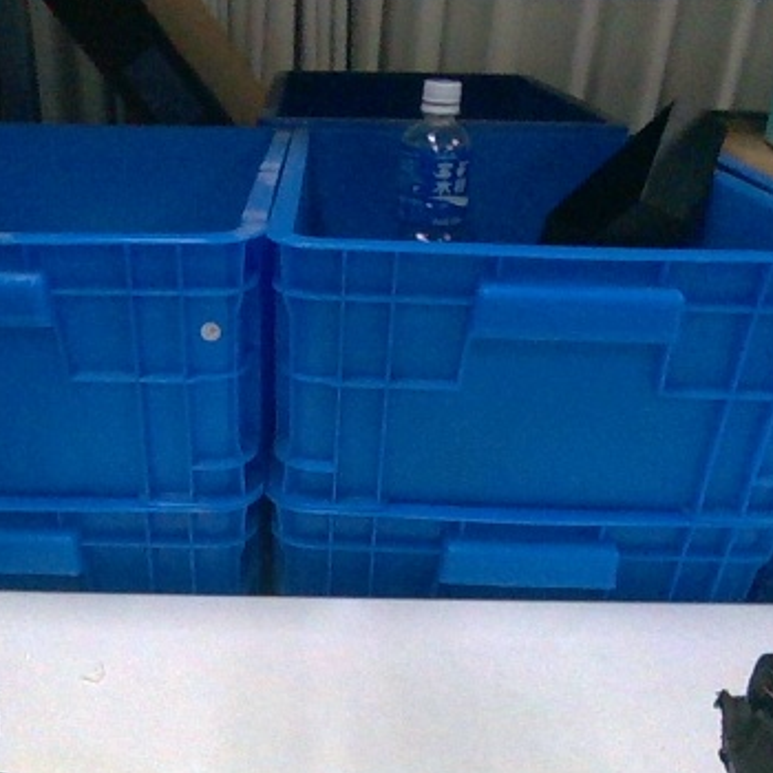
<question>does the large blue crate at (339, 548) fall within 70 centimetres of gripper tips
True or false?</question>
<answer>true</answer>
